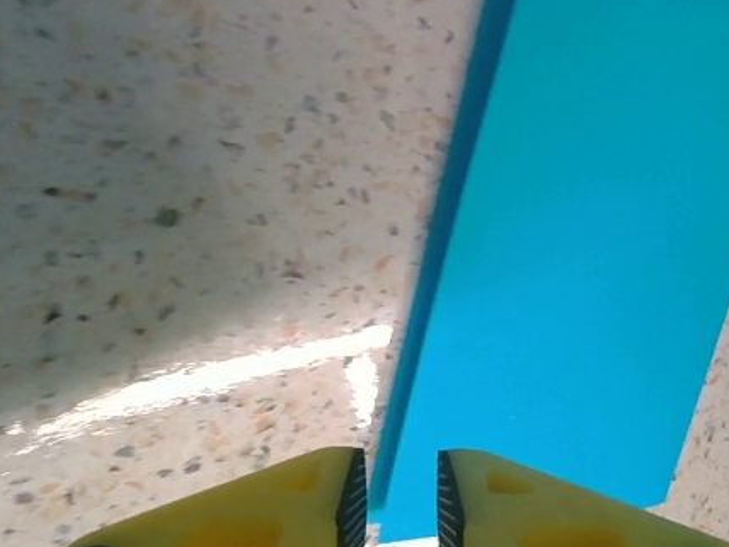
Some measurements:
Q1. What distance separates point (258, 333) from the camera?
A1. 12.2 cm.

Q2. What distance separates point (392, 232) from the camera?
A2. 12.7 cm.

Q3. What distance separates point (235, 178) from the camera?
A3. 11.1 cm.

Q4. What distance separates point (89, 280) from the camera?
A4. 10.7 cm.

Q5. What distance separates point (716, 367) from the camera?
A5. 18.4 cm.

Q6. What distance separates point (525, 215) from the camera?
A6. 13.9 cm.

